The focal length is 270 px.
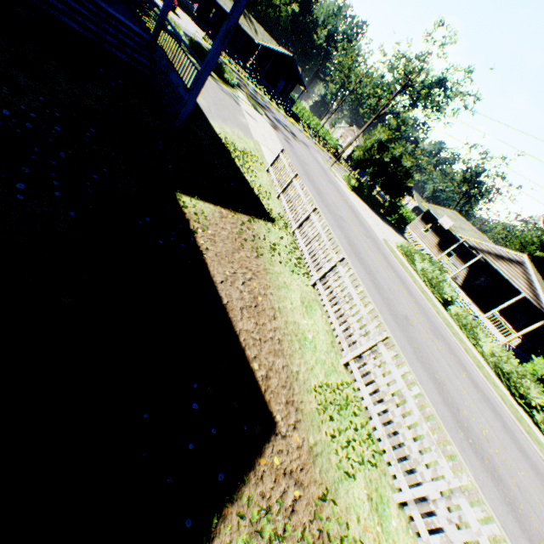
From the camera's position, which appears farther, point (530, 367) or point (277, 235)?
point (530, 367)

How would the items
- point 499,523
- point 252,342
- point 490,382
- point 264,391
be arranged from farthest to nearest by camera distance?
point 490,382, point 499,523, point 252,342, point 264,391

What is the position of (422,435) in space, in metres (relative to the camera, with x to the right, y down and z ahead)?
(3.52, 3.84, 6.39)

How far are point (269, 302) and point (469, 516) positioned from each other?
4.61 meters

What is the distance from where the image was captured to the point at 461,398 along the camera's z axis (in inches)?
399

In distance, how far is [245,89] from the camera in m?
29.6

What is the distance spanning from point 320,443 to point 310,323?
2.71 metres

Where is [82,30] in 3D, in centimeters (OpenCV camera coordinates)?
(-625, -796, 895)

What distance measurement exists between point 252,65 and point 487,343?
5598 centimetres

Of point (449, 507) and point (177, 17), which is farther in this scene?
point (177, 17)

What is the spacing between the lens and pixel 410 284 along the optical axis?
60.3 ft

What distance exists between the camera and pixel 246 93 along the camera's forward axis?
90.0ft

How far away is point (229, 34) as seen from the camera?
792 centimetres

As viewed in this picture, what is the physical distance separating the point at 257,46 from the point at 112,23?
162 ft

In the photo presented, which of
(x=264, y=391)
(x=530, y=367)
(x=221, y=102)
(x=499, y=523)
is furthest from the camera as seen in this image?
(x=530, y=367)

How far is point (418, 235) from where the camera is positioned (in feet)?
124

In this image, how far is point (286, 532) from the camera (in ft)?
10.5

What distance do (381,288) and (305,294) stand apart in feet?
22.4

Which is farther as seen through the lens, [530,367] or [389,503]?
[530,367]

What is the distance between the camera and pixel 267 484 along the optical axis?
3.44 metres

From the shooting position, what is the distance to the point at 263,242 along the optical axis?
7.91 meters

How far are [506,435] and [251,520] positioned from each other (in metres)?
12.6

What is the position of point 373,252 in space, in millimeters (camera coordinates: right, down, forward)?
(6372, -1200, 17062)
